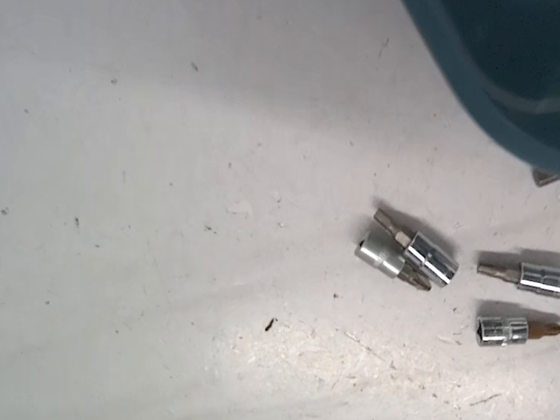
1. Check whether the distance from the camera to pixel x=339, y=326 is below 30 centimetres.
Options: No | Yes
Yes
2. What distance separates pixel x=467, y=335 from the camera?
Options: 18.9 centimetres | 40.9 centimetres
18.9 centimetres
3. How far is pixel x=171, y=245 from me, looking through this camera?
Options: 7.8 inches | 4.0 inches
7.8 inches
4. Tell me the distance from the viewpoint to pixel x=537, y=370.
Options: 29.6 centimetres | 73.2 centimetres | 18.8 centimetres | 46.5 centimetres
18.8 centimetres
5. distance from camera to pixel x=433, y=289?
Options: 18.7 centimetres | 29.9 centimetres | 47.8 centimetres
18.7 centimetres
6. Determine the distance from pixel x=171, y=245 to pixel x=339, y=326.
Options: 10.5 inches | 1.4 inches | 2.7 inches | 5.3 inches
2.7 inches
